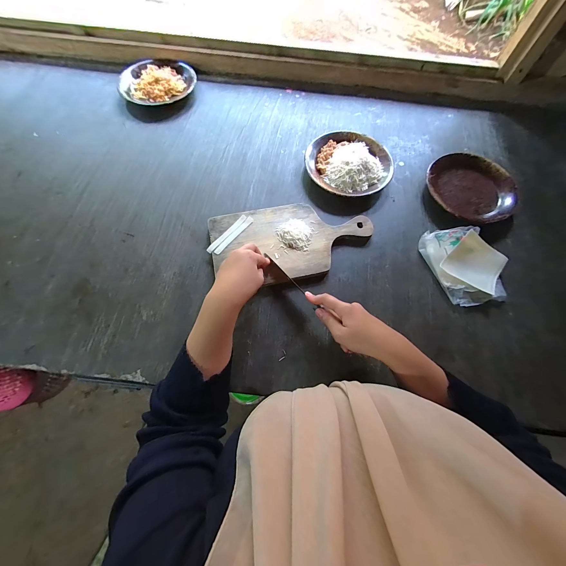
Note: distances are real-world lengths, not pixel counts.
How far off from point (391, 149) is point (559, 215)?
38.7cm

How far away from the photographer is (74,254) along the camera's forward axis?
0.487 m

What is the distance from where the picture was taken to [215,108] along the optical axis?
2.146 ft

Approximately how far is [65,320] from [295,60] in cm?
80.1

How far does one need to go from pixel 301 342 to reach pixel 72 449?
4.594ft

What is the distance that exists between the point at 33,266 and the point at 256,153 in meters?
0.496

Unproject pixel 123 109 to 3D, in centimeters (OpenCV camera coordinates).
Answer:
(-39.9, -43.3, 64.3)

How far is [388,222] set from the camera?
0.542m

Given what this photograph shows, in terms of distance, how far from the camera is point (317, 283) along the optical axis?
0.477m

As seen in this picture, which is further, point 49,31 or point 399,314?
point 49,31

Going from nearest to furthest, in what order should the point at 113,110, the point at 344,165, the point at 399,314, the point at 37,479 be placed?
1. the point at 399,314
2. the point at 344,165
3. the point at 113,110
4. the point at 37,479

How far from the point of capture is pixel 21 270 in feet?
1.520

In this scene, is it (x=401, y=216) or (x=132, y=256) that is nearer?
(x=132, y=256)

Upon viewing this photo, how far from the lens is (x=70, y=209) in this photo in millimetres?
520

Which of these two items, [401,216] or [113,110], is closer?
[401,216]

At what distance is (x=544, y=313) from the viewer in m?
0.471

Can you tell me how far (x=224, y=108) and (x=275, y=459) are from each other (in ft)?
2.457

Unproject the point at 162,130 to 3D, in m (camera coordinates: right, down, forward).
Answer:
(-0.290, -0.366, 0.617)

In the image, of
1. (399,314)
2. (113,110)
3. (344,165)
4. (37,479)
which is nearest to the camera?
(399,314)

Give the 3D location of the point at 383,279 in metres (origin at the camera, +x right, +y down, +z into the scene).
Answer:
(0.190, -0.007, 0.485)

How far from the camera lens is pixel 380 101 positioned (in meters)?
0.692

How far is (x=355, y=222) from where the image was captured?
0.513 m

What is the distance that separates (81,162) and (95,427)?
1.221 meters
